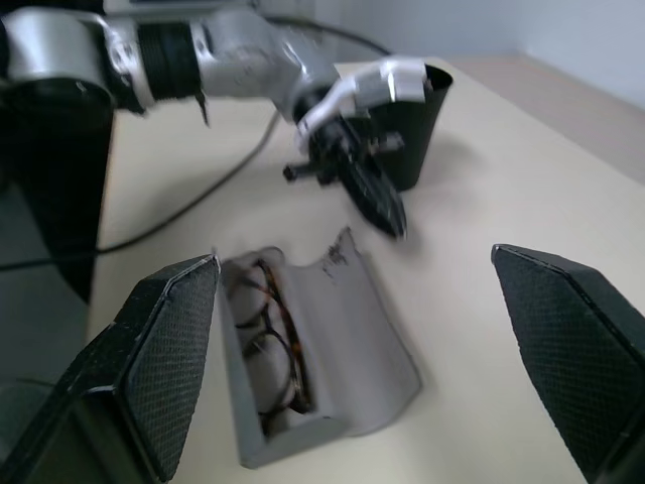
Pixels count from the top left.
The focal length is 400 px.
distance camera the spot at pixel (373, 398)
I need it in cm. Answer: 25.5cm.
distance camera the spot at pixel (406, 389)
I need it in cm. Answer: 25.8cm.
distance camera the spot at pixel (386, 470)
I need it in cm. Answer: 22.4cm.
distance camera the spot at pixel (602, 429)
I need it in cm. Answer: 6.4cm.
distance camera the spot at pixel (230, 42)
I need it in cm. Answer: 30.1cm.
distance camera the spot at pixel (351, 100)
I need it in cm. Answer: 30.7cm.
